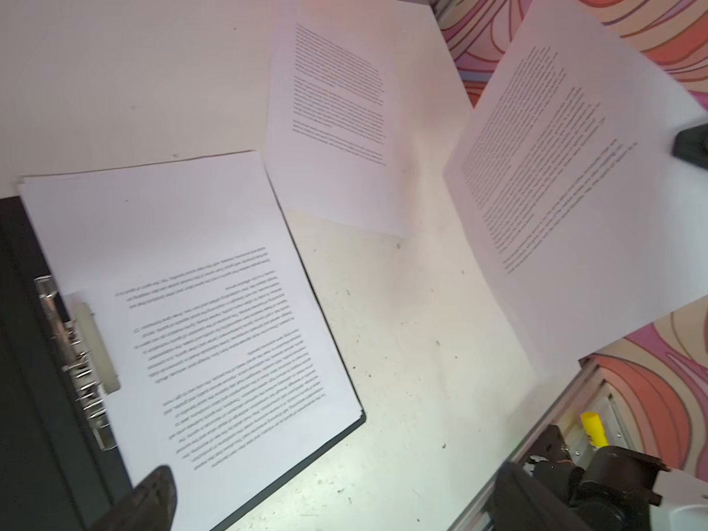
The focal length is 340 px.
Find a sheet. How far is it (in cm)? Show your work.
Pixel: (167, 245)
Endpoints: (135, 168), (264, 488)
Span in pixels = √((264 − 135)² + (488 − 168)²) = 345 px
Physical span ≈ 30.6 cm
Distance from the camera = focal length × physical span ÷ span in pixels = 340 × 30.6 ÷ 345 = 30.2 cm
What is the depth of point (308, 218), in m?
0.402
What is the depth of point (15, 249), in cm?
26.0
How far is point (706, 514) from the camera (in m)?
0.329
